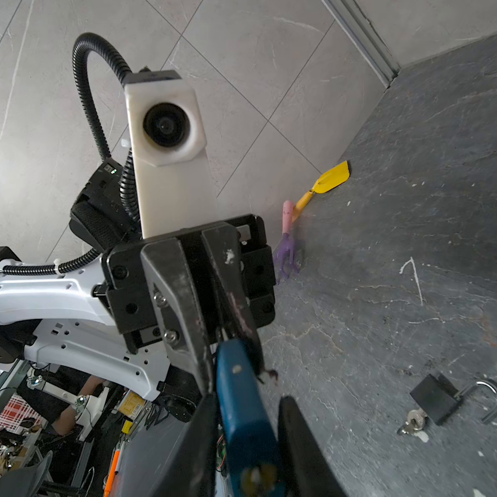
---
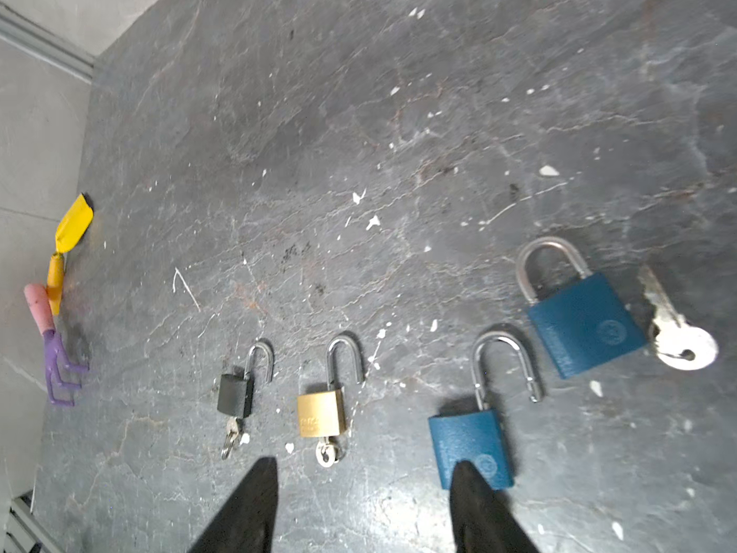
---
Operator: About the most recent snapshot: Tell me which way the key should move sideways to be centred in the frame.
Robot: Right.
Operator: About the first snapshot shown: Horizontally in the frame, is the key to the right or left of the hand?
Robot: Right.
